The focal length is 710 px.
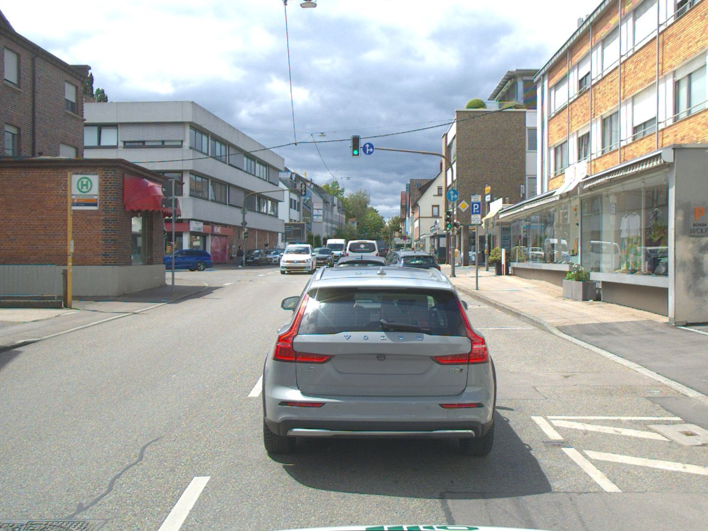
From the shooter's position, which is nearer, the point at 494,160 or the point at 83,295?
the point at 83,295

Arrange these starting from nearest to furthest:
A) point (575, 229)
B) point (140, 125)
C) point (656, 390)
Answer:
point (656, 390), point (575, 229), point (140, 125)

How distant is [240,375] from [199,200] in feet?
169

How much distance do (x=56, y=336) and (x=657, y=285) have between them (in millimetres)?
12722

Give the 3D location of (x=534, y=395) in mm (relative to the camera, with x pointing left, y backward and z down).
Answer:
(-2117, -8291, 1447)

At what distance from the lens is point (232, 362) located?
421 inches

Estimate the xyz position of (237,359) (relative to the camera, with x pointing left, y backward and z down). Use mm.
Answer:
(1762, -10933, 1365)

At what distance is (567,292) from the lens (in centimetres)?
2150

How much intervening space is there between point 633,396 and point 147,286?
20825 mm

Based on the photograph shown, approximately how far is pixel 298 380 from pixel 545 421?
9.92 feet

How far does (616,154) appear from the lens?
25.2 meters

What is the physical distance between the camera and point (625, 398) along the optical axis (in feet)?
26.2

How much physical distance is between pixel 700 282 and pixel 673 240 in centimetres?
94

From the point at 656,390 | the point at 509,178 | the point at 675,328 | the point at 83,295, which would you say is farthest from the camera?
the point at 509,178

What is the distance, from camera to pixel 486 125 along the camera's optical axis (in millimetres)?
51706

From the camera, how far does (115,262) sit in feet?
76.7

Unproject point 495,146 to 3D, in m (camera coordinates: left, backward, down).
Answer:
(-10.34, -51.74, -8.30)

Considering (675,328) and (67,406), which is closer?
(67,406)

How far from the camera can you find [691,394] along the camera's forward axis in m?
8.24

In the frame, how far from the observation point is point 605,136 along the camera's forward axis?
88.5 feet

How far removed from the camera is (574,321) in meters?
14.9

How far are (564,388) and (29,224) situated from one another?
65.0 ft

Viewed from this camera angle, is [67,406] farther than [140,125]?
No
